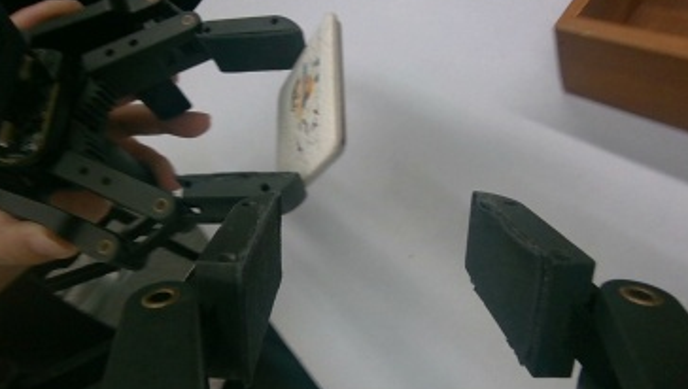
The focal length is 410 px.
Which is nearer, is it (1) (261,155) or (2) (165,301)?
(2) (165,301)

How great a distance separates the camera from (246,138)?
34.4cm

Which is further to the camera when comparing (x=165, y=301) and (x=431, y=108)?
(x=431, y=108)

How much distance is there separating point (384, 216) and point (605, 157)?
0.12m

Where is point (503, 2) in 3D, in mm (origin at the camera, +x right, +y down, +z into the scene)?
(104, -125, 269)

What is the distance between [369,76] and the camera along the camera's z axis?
0.992 feet

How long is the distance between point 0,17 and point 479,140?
222 mm

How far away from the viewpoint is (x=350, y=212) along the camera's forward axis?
0.26 meters

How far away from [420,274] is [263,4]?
33.1 cm

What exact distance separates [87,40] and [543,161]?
21.9 cm

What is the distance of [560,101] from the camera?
0.730 feet

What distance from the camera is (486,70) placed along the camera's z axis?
254 mm

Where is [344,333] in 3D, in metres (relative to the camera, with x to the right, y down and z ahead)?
(0.000, 0.078, 0.230)

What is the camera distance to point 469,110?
9.78 inches

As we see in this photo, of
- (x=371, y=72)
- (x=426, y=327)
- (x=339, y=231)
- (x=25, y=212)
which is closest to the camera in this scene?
(x=25, y=212)

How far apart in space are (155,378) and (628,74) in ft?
0.69

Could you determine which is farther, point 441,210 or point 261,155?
point 261,155

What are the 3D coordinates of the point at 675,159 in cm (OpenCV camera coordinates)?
(14.9, -1.6, 18.5)

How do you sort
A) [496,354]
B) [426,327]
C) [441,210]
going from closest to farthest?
[496,354] < [426,327] < [441,210]

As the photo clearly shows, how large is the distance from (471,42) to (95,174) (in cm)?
23.1

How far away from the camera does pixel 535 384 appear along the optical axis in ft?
0.58

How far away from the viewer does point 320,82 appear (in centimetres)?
14.4

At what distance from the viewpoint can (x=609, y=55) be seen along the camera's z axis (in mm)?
177
